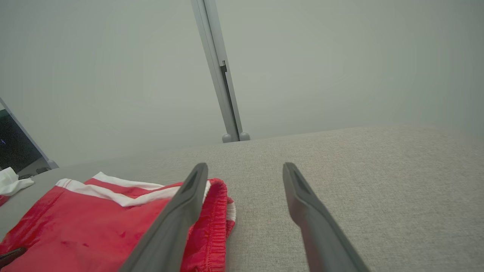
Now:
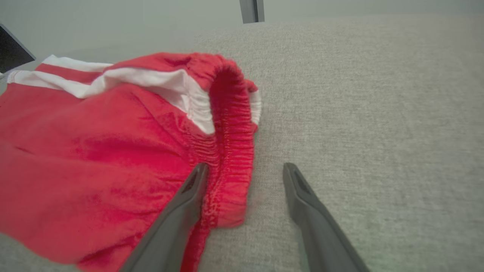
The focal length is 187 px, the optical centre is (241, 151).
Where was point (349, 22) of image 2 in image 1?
[289, 145]
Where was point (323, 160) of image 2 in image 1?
[267, 240]
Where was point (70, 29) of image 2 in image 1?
[88, 138]
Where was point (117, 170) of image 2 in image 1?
hidden
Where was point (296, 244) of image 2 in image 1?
out of view
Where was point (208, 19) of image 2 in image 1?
[201, 130]
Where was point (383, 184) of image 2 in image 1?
[297, 251]
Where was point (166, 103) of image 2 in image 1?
hidden
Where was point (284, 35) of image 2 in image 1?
[250, 156]
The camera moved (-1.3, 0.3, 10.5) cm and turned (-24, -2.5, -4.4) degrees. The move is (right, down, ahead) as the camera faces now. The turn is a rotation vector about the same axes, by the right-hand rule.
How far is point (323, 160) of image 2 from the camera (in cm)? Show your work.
Same point in image 1: (267, 240)
Lens distortion: small
Without the rotation = (267, 240) rotated by (24, 2.5, 4.4) degrees = (269, 158)
Shift in x = 269 - 323 = -54 px
Pixels from centre = 269 - 241 = 28 px
Depth = (focal length · move right - pixels from centre · move ahead) / shift = (187 · (-1.3) - 28 · 10.5) / (-54) = (-243.1 - 294) / (-54) = -537.1 / (-54) = 9.9 cm
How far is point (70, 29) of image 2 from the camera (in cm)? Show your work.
Same point in image 1: (88, 138)
Lens distortion: too large to triangulate
Depth ≈ 66.1 cm
